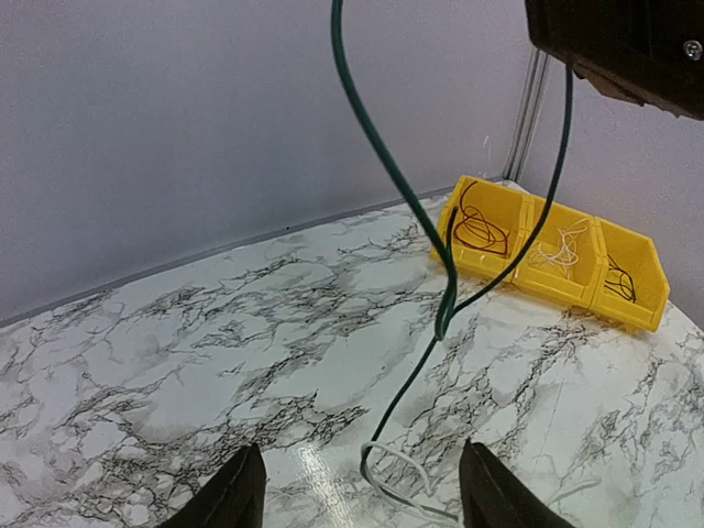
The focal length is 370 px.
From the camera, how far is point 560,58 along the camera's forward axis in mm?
73

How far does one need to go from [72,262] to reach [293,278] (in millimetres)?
347

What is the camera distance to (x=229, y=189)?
1.710 ft

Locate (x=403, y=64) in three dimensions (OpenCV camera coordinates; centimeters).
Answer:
(7.0, -32.9, 52.7)

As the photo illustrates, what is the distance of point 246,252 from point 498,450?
0.433 metres

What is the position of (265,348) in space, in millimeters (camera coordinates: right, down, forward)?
(-108, 89, 415)

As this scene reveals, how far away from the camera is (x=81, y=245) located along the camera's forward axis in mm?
441

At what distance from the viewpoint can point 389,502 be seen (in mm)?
290

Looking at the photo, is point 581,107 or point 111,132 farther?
point 581,107

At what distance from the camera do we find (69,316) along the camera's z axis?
0.423m

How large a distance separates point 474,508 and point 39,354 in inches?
21.71

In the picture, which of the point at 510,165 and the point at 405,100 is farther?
the point at 510,165

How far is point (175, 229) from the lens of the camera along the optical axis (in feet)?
1.681

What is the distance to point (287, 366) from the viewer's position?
0.398m

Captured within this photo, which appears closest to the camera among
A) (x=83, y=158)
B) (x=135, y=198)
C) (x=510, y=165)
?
(x=83, y=158)

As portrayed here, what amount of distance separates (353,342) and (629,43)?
0.399 metres

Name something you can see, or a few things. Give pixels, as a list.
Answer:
- cables (363, 122)

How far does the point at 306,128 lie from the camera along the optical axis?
52.2cm
